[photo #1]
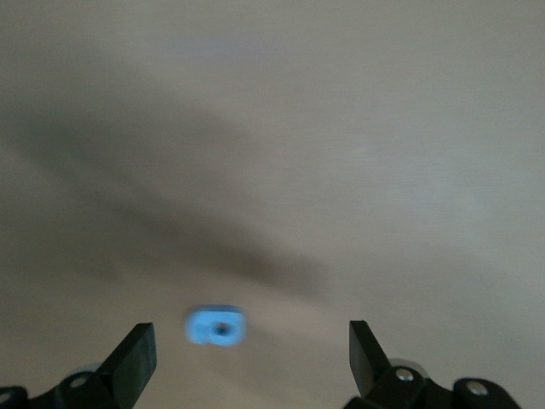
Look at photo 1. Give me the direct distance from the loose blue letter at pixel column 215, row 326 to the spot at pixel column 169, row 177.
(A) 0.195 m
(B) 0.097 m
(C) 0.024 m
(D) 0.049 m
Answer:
B
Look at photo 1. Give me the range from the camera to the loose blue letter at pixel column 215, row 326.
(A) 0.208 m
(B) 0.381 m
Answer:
A
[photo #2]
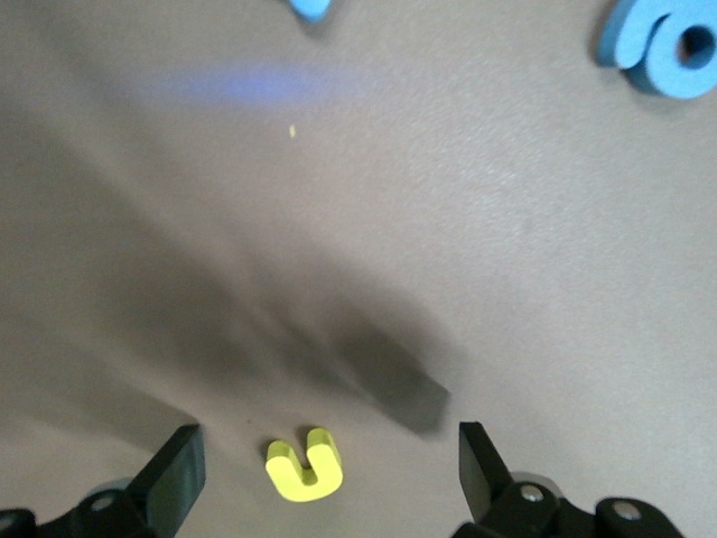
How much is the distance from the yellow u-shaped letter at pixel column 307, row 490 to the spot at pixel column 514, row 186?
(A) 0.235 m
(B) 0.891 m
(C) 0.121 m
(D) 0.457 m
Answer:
C
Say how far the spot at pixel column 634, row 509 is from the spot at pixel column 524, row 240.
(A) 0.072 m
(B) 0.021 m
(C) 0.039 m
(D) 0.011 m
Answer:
A
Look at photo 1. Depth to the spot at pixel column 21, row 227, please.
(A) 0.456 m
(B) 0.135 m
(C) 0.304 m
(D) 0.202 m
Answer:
D
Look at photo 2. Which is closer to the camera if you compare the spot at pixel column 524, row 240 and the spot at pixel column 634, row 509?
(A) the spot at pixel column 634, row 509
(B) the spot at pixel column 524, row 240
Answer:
A
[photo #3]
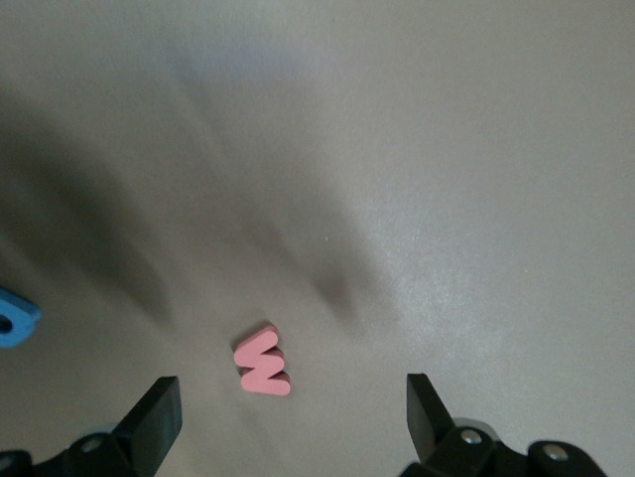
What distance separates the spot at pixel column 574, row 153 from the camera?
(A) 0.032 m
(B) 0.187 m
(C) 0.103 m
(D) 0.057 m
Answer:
B
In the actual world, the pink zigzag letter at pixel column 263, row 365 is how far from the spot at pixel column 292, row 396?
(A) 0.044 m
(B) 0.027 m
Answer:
B
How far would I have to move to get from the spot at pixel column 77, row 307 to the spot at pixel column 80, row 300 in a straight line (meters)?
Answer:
0.004 m.
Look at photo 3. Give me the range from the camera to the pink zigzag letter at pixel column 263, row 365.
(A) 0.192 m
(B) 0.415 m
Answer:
A
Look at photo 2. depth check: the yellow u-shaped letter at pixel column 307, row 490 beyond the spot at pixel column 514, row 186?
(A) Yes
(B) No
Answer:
A
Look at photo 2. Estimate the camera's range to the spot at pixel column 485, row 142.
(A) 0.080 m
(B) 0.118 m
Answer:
B
